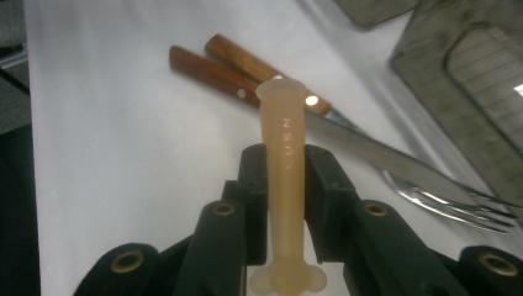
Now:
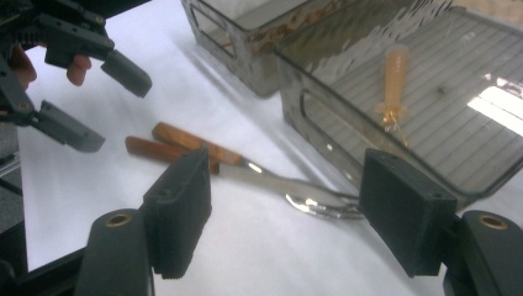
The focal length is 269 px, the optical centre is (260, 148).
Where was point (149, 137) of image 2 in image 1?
[201, 52]
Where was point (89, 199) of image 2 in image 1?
[114, 119]
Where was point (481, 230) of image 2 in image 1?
on the gripper
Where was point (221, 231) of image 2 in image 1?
hidden
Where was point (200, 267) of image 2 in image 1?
hidden
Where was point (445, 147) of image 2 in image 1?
out of view
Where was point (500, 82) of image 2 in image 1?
out of view
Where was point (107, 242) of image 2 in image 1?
on the gripper
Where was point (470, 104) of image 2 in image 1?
out of view
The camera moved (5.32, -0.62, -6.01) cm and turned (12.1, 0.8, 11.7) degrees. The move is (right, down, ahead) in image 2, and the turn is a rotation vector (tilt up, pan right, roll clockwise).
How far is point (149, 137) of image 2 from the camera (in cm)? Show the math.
In image 1: (201, 52)
Lens distortion: small
Corrected for the turn = (201, 52) rotated by (-12.1, -0.8, -11.7) degrees = (188, 125)
Disparity in x = 188 − 149 = 39 px
Pixels from centre = 188 − 260 = -72 px
Depth = (focal length × move right − pixels from centre × move ahead) ÷ disparity = (269 × 5.32 − (-72) × (-6.01)) ÷ 39 = (1431.08 − 432.72) ÷ 39 = 998.36 ÷ 39 = 25.6 cm
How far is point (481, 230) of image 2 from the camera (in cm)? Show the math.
In image 1: it moves with the camera, so can't triangulate
Estimated depth ≈ 6.0 cm
